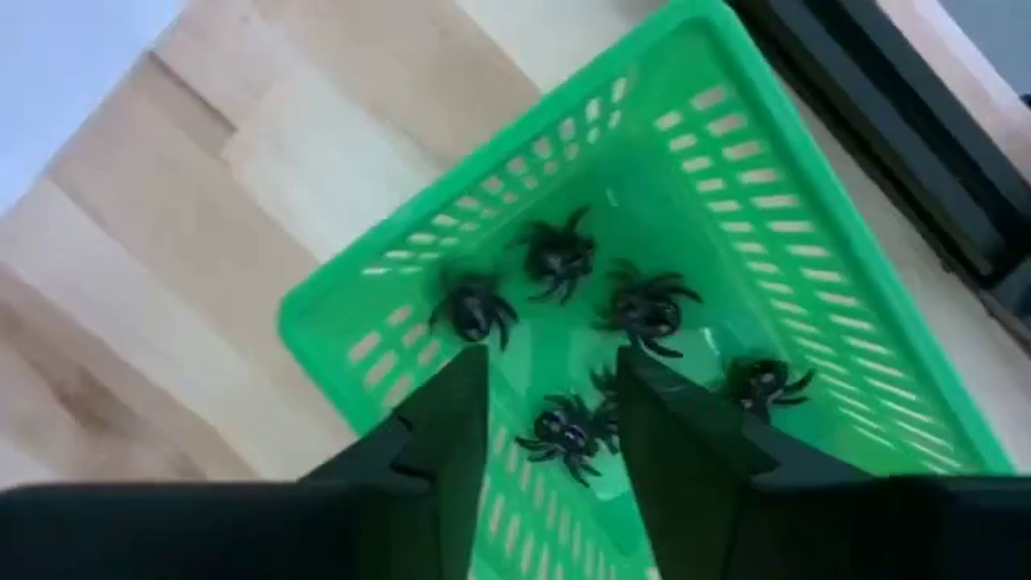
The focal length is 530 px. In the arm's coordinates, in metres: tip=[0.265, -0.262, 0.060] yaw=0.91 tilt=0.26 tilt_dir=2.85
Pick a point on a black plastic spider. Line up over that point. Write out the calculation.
Black plastic spider: at (559, 255)
Going straight down, the gripper lands at: (560, 324)
Error right in the picture ~ 0.000 m
Error up in the picture ~ 0.021 m
Picture right, in the arm's axes = (cos(yaw), sin(yaw)) = (cos(0.91), sin(0.91)) = (0.614, 0.790)
Picture up, in the arm's axes = (-sin(yaw), cos(yaw)) = (-0.790, 0.614)
Move = error right * picture right + error up * picture up = 0.000 * (0.614, 0.790) + 0.021 * (-0.790, 0.614) = (-0.017, 0.013) m
Goal = tip + move = (0.265, -0.262) + (-0.017, 0.013) = (0.248, -0.249) m
Length of the move = sqrt((-0.017)**2 + 0.013**2) = 0.021 m
Already lined up (within 0.02 m)? 0.021 >= 0.02, so no
